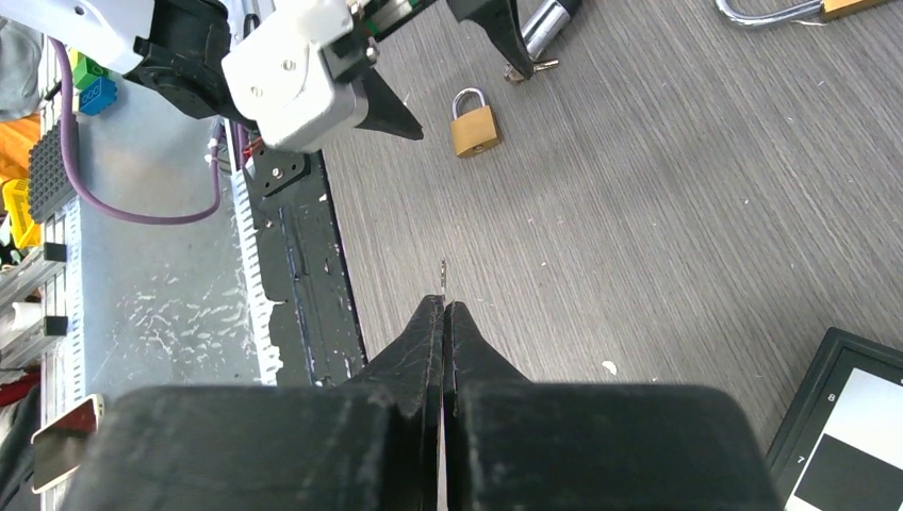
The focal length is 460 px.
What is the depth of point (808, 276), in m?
0.257
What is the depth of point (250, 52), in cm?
17.9
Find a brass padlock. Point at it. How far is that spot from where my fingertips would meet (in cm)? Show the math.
Where the fingertips would meet: at (444, 309), depth ≈ 14.9 cm
Brass padlock: at (475, 128), depth ≈ 36.2 cm
Forward = object depth - fingertip depth = 36.2 - 14.9 = 21.3 cm
Right of the fingertips ≈ 2.0 cm
Down from the fingertips ≈ -11.8 cm
Distance = √(forward² + right² + down²) = √(21.3² + 2.0² + (-11.8)²) = 24.4 cm
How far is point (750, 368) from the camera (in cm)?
26.4
